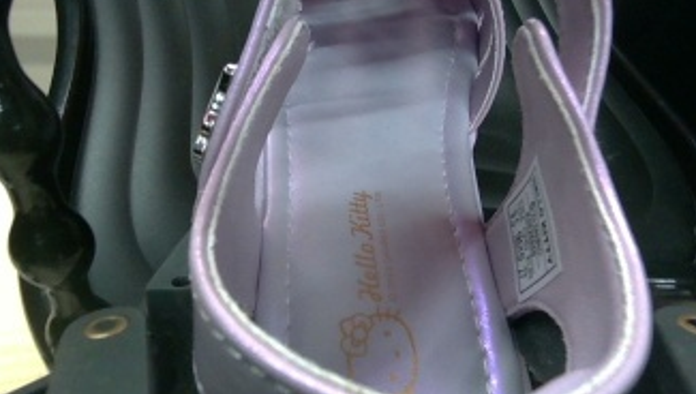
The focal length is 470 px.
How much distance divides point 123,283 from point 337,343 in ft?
0.287

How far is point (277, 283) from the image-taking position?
0.085 metres

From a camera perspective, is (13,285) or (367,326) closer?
(367,326)

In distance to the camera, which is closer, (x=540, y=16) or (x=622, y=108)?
(x=622, y=108)

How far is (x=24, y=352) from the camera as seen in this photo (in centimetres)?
23.0

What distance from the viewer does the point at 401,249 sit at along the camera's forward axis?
89mm

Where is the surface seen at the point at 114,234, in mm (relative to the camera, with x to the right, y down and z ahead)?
(-74, 12, 145)

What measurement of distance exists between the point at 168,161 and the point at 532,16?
212 mm

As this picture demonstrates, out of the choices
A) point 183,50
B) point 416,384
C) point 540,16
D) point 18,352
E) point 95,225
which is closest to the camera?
point 416,384

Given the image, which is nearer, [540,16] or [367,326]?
[367,326]

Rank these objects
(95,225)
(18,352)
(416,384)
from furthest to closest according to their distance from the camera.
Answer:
(18,352)
(95,225)
(416,384)

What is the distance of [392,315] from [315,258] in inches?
0.69

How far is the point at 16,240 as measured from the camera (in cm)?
9.1

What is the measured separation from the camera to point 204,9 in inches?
8.26

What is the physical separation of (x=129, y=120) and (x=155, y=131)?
0.011 meters

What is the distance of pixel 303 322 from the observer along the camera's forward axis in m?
0.081

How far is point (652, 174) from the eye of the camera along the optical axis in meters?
0.222

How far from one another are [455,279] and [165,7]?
0.603 ft

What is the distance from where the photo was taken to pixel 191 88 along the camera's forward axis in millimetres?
183

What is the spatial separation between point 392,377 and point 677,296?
0.146 metres

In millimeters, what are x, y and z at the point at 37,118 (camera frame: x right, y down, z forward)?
(-55, -14, 80)

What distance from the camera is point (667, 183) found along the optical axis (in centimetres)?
22.1

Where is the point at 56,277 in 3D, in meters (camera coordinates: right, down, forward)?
(-0.062, 0.017, 0.096)
